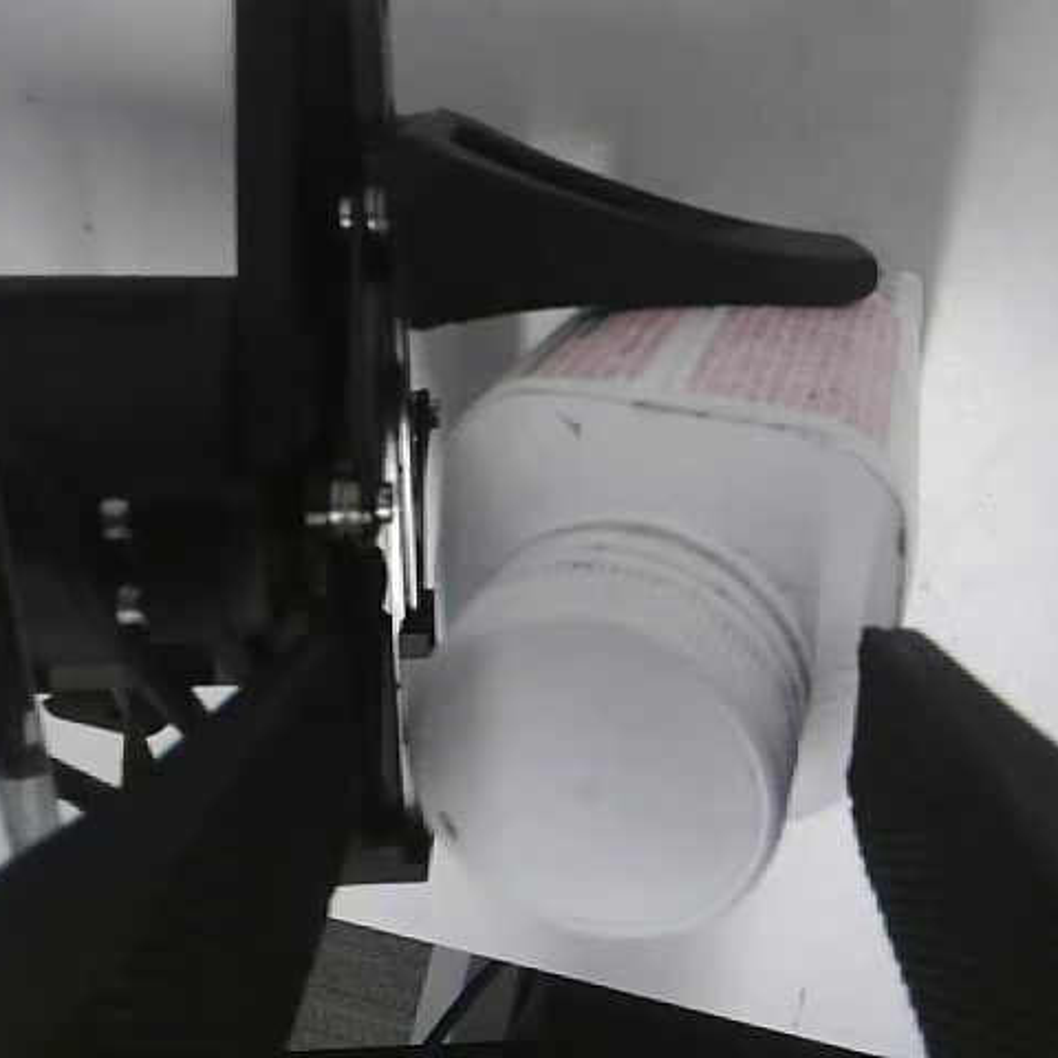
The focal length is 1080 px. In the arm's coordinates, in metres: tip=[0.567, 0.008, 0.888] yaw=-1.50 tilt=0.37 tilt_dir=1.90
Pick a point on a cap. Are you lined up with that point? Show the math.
Cap: at (618, 763)
Where the gripper would land: (602, 715)
Gap right in the image ≈ 0.008 m
Gap up in the image ≈ 0.010 m (measured parallel to the ground, though from here the point appears below the landing spot)
Image right, in the arm's axes = (cos(yaw), sin(yaw)) = (cos(-1.50), sin(-1.50)) = (0.071, -0.997)
Image up, in the arm's axes = (-sin(yaw), cos(yaw)) = (0.997, 0.071)
Move = gap right · image right + gap up · image up = 0.008 · (0.071, -0.997) + 0.010 · (0.997, 0.071) = (0.011, -0.007) m
New position = tip + move = (0.567, 0.008) + (0.011, -0.007) = (0.578, 0.001) m
Distance to move = √(0.011² + (-0.007)²) = 0.013 m
Lined up (within 0.02 m)? 0.013 < 0.02, so yes
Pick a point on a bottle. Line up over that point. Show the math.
Bottle: at (785, 419)
Where the gripper would land: (602, 715)
Gap right in the image ≈ 0.014 m
Gap up in the image ≈ 0.031 m
Image right, in the arm's axes = (cos(yaw), sin(yaw)) = (cos(-1.50), sin(-1.50)) = (0.071, -0.997)
Image up, in the arm's axes = (-sin(yaw), cos(yaw)) = (0.997, 0.071)
Move = gap right · image right + gap up · image up = 0.014 · (0.071, -0.997) + 0.031 · (0.997, 0.071) = (0.032, -0.012) m
New position = tip + move = (0.567, 0.008) + (0.032, -0.012) = (0.599, -0.004) m
Distance to move = √(0.032² + (-0.012)²) = 0.034 m
Already lined up (within 0.02 m)? 0.034 ≥ 0.02, so no
